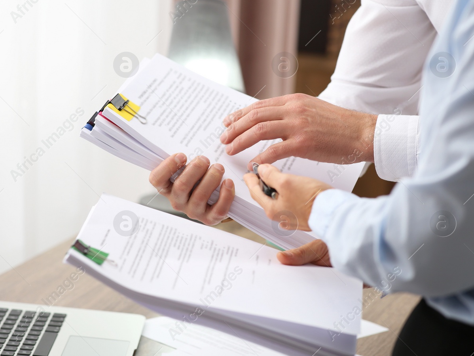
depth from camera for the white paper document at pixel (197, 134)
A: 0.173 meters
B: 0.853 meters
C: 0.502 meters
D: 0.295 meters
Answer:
B
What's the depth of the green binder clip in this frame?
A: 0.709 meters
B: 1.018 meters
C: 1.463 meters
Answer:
A
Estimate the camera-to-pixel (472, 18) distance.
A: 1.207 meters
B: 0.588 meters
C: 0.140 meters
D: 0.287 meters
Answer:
B
